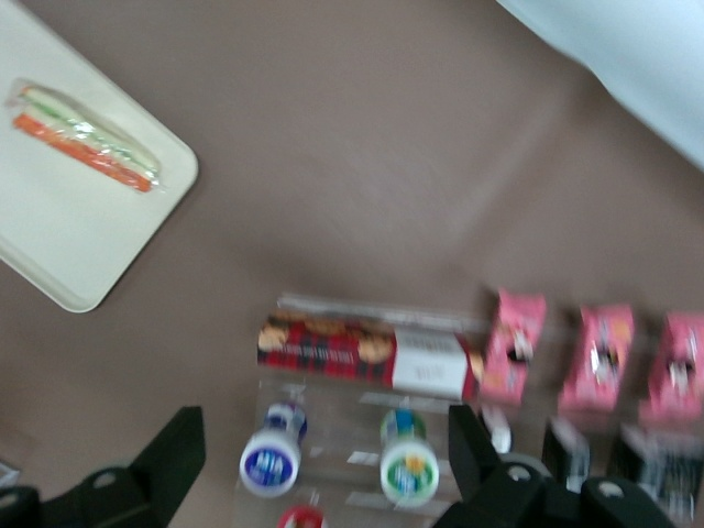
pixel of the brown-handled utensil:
can't see any brown-handled utensil
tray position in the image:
[65, 243]
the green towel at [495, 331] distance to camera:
not visible
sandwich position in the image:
[86, 135]
